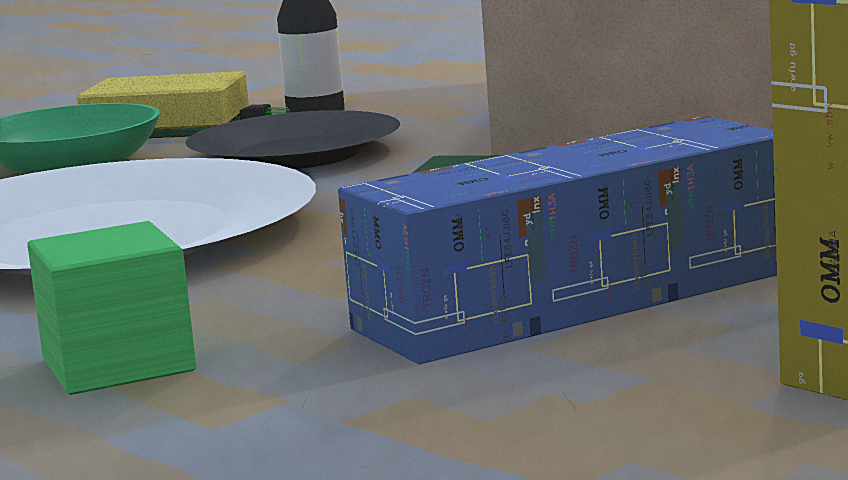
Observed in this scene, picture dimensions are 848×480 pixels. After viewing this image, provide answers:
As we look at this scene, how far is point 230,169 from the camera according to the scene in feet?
3.73

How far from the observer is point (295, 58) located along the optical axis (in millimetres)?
1354

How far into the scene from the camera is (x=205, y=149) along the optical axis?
121.1cm

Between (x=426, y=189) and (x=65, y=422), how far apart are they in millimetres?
186

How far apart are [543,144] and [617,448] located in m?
0.40

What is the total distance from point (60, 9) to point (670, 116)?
122.7cm

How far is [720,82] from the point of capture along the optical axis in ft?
3.36

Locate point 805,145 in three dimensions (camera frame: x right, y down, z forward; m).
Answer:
(0.145, -0.036, 0.700)

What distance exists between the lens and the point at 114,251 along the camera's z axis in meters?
0.80

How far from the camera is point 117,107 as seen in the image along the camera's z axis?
1.29 meters

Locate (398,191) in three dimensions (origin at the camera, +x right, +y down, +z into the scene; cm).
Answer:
(-1.1, -2.1, 81.6)

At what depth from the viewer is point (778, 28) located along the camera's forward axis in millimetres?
697

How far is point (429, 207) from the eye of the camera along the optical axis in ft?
2.57

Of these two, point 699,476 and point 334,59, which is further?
point 334,59

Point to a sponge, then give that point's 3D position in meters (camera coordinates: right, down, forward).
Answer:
(178, 99), at (-0.175, -0.100, 1.319)

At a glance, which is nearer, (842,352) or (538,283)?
(842,352)

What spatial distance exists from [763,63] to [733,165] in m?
0.18
